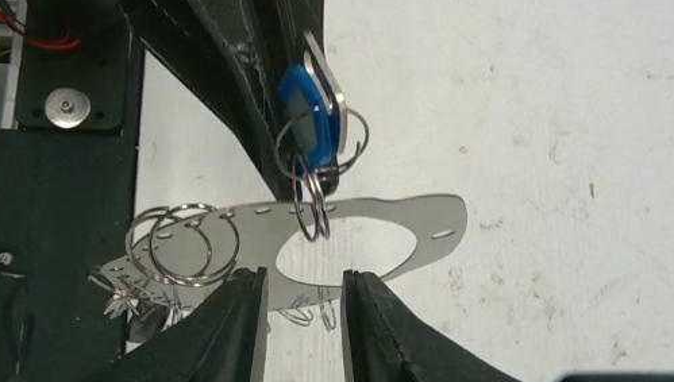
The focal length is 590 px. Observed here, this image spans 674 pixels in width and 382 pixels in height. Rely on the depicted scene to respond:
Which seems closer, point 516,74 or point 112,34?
point 112,34

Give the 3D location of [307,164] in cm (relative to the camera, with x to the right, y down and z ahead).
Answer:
(-0.7, -0.7, 14.5)

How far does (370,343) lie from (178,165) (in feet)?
1.024

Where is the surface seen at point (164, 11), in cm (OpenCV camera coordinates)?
(-4.6, -4.7, 15.4)

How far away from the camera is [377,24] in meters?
0.468

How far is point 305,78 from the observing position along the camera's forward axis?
0.450ft

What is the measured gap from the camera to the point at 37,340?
35.1cm

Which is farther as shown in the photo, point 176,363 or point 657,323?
point 657,323

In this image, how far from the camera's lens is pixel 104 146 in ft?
1.289

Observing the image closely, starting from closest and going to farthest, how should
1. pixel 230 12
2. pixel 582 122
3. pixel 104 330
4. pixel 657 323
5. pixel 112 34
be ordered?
1. pixel 230 12
2. pixel 104 330
3. pixel 112 34
4. pixel 657 323
5. pixel 582 122

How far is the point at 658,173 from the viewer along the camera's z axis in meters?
0.487

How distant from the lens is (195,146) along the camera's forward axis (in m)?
0.410

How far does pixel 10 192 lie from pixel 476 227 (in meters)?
0.323

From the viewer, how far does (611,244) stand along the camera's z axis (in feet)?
1.508

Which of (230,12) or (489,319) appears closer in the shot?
(230,12)

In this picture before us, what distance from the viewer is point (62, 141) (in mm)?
387

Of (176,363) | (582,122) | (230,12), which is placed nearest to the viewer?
(176,363)

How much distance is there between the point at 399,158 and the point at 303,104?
0.306 metres

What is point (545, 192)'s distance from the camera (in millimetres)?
459

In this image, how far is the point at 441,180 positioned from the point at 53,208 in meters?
0.272

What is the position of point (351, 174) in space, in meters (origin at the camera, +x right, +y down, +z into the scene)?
(0.011, -0.012, 0.430)

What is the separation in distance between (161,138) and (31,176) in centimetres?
8.7

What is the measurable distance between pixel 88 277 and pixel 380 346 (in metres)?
0.313
